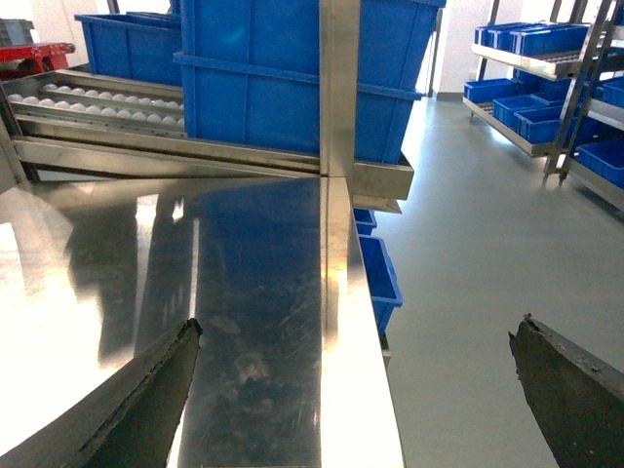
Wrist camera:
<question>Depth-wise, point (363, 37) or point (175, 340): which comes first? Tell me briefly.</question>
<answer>Point (175, 340) is closer.</answer>
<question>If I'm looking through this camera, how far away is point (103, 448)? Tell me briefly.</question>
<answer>The camera is 6.8 cm from point (103, 448).</answer>
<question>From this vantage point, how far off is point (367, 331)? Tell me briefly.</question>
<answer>Roughly 39.5 cm from the viewpoint.</answer>
